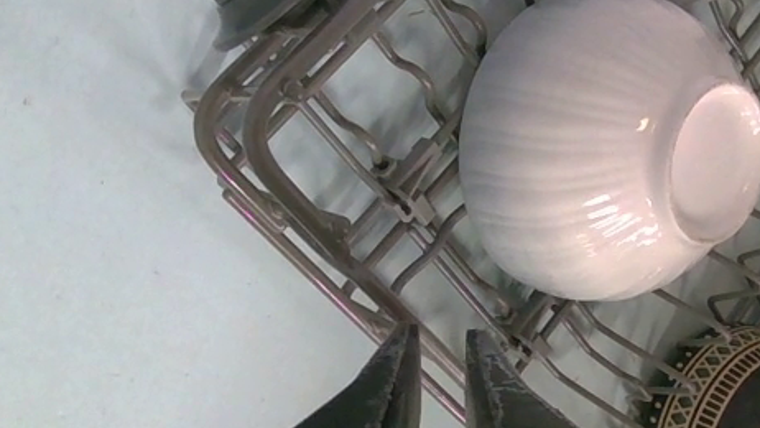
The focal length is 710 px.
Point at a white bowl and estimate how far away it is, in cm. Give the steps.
Location: (614, 124)
Edges: (481, 234), (722, 51)
Size in the image = sqrt((722 - 481)**2 + (234 - 51)**2) = 303 px
Physical size ~ 10.2 cm
Distance = focal length * physical size / size in the image = 710 * 10.2 / 303 = 23.9 cm
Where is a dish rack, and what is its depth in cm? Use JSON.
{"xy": [328, 112], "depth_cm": 23.5}
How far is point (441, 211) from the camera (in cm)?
26.8
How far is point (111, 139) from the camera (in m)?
0.206
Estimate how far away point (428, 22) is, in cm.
24.9
